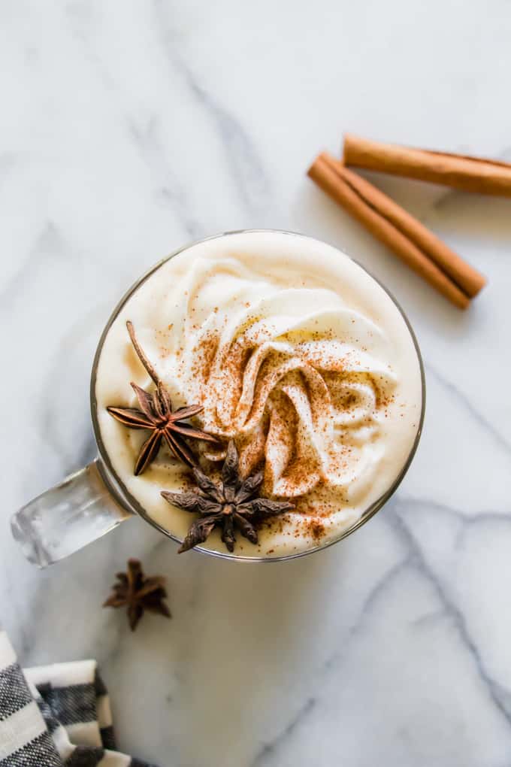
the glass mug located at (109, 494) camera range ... 344 millimeters.
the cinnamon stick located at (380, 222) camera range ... 376 millimeters.
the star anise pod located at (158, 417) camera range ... 316 millimeters.
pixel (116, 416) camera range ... 321 millimeters.
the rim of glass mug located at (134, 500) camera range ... 326 millimeters.
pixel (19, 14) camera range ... 383 millimeters.
